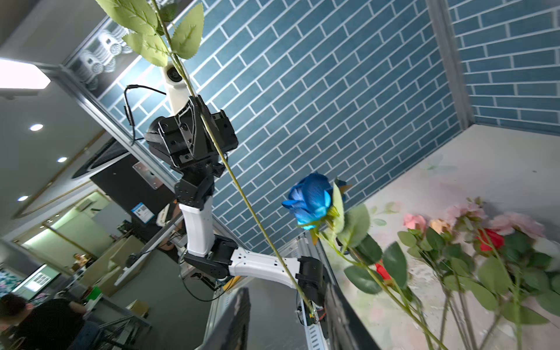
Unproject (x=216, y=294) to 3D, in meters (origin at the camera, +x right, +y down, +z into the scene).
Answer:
(-0.333, 0.507, 0.958)

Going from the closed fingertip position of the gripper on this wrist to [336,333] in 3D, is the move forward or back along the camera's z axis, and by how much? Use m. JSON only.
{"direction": "back", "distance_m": 0.022}

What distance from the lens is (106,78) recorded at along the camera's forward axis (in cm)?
58.2

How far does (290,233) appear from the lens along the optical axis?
882 mm

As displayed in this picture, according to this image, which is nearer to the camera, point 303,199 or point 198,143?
point 303,199

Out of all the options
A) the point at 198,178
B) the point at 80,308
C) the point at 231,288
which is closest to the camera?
the point at 198,178

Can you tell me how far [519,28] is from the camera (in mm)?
496

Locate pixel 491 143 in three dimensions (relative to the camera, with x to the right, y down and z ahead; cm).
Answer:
(66.8, -12.1, 63.5)

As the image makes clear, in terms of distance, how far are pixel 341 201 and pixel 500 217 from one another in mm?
474

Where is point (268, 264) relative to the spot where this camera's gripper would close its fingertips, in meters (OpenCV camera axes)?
(-0.041, 0.152, 0.429)

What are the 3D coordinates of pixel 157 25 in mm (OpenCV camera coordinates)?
(-136, -157, 209)

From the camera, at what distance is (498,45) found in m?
0.554

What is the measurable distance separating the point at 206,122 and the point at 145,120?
1.855 ft

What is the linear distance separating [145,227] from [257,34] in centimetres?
74.3

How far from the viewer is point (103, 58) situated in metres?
0.562

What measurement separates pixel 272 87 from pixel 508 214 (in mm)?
675

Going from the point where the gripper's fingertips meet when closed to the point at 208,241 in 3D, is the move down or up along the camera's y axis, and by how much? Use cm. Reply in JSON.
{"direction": "down", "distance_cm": 8.2}

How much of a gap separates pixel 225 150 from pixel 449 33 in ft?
2.698

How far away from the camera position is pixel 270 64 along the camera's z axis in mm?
626

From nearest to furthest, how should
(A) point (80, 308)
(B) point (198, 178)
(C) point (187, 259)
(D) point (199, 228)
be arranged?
(B) point (198, 178)
(D) point (199, 228)
(C) point (187, 259)
(A) point (80, 308)

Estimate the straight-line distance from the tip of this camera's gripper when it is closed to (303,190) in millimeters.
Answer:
125

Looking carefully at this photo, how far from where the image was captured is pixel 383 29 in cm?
63.5

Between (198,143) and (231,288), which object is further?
(231,288)

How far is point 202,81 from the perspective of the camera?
2.034 ft

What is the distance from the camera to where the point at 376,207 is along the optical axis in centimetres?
74.1
